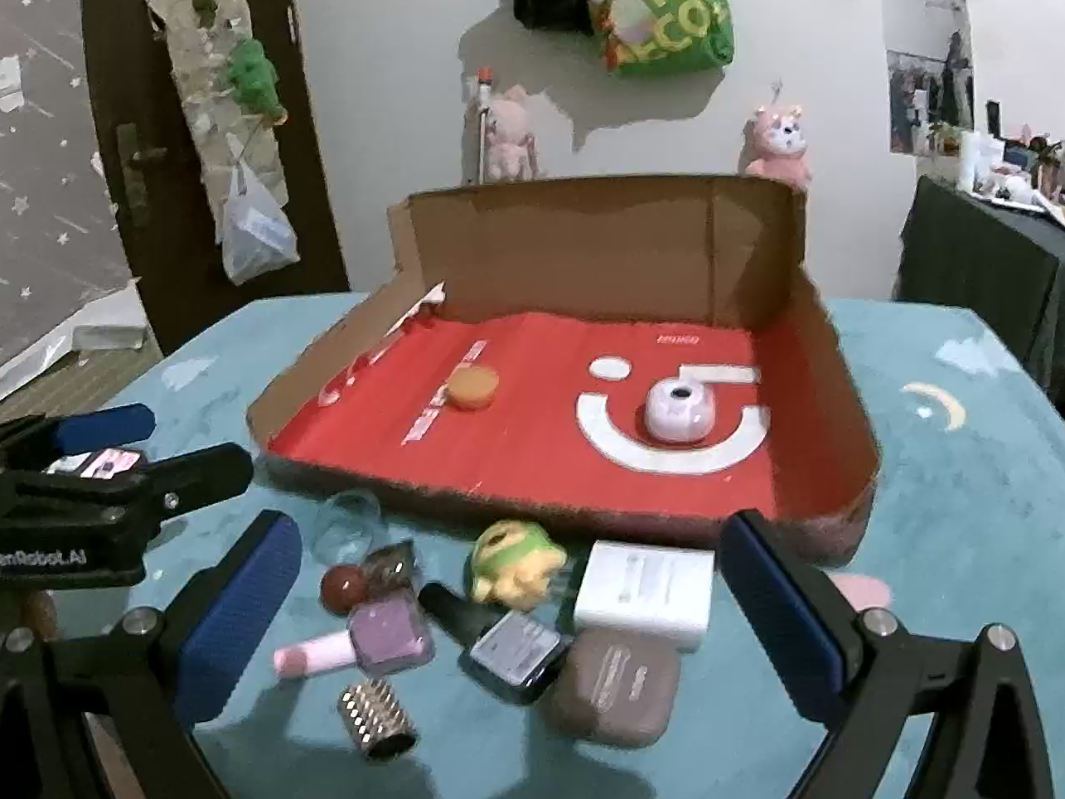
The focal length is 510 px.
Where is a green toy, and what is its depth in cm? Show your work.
Position in the image: (513, 561)
Edge pixels: (469, 554), (561, 575)
Size in the image = √((561 − 469)² + (575 − 554)²) = 94 px
Real size ≈ 4.4 cm
Distance from the camera = focal length × real size / size in the image = 510 × 4.4 / 94 = 23.9 cm
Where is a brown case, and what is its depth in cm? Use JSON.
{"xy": [615, 694], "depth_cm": 16.4}
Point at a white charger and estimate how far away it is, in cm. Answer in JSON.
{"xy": [646, 594], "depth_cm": 19.8}
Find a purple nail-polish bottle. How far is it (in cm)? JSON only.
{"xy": [375, 641], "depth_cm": 19.9}
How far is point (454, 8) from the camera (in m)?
1.159
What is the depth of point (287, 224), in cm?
123.0
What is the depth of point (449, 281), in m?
0.497
